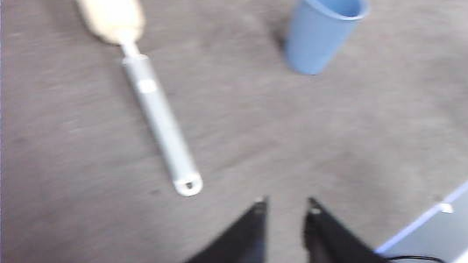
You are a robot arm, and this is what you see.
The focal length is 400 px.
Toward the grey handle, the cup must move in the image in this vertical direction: down.
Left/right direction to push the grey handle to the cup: right.
